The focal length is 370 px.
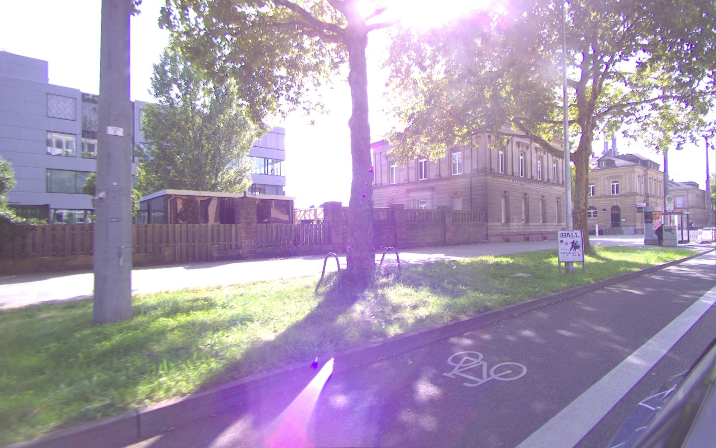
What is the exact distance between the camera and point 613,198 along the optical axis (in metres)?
58.3

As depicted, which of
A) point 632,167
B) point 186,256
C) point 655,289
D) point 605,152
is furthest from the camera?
point 605,152

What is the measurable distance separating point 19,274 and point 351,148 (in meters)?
10.4

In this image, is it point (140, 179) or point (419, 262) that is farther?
point (140, 179)

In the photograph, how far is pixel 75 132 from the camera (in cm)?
3963

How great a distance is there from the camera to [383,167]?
3701 cm

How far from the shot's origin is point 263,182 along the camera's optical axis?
175 ft

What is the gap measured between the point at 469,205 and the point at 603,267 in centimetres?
1803

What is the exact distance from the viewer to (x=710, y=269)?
469 inches

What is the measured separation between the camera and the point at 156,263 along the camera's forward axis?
1343 centimetres

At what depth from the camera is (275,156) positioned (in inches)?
2153

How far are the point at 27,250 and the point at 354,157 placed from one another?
34.5 ft

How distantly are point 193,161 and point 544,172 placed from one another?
1190 inches

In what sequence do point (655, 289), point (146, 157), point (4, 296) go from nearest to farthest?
point (4, 296) < point (655, 289) < point (146, 157)

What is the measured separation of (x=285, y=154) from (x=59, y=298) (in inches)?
1946

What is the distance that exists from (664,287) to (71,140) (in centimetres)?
5068

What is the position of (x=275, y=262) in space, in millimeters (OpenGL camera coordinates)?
(-2909, -1546, -13854)

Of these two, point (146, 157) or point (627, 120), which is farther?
point (146, 157)

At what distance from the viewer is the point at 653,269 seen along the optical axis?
11.8 metres

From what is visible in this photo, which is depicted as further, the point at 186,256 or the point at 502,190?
the point at 502,190

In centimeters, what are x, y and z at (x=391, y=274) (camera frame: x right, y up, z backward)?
(84, -119, -828)

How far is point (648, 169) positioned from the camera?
59.1 meters

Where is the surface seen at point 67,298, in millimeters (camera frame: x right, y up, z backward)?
(-5793, -1530, -7506)
